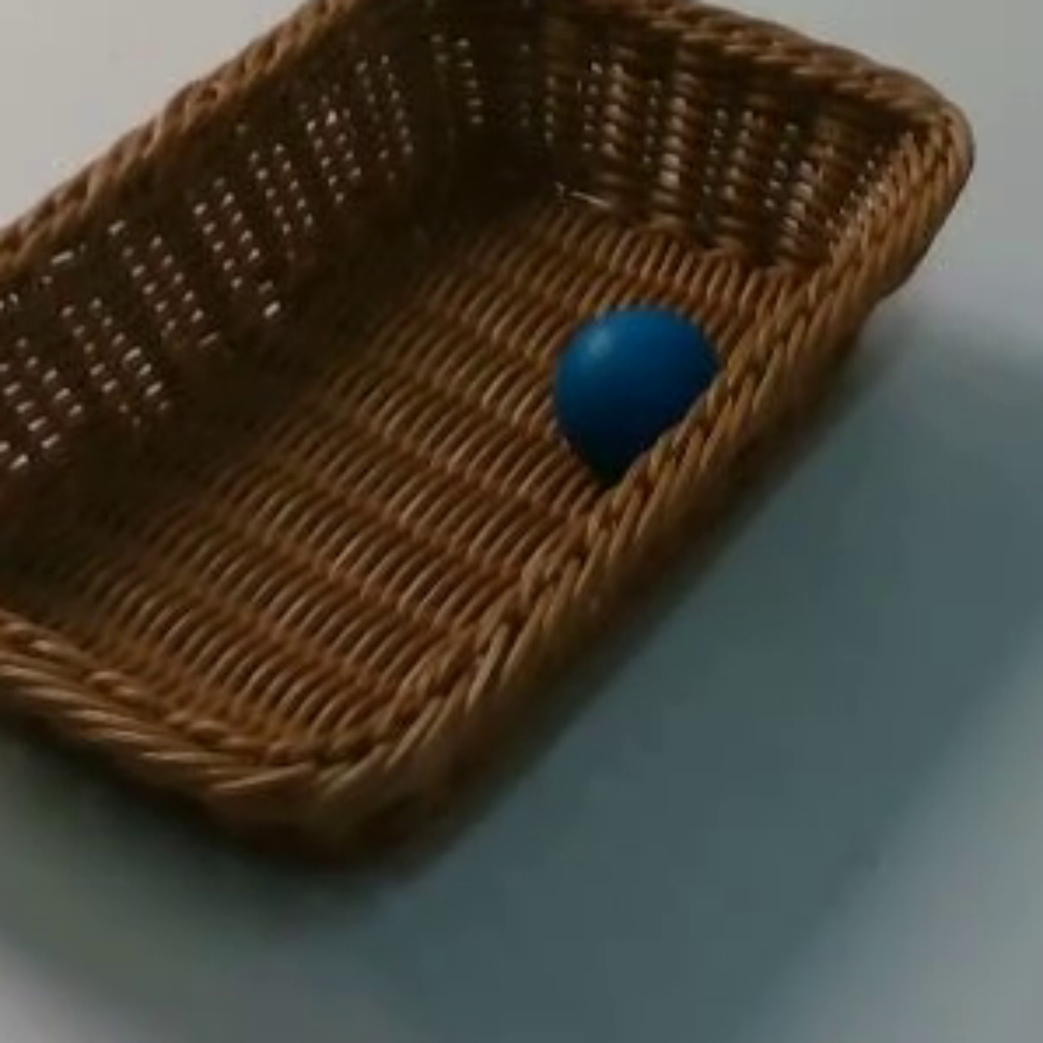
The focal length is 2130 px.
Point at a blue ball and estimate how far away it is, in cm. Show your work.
Position in the image: (635, 369)
Edges: (564, 435), (687, 321)
Apparent size = √((687 - 564)² + (435 - 321)²) = 168 px
Real size ≈ 4.1 cm
Distance from the camera = focal length × real size / apparent size = 2130 × 4.1 / 168 = 52.0 cm
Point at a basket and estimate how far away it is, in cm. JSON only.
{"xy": [201, 474], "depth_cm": 55.5}
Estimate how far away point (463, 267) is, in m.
0.612
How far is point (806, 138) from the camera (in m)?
0.586
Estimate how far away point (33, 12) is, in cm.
72.2
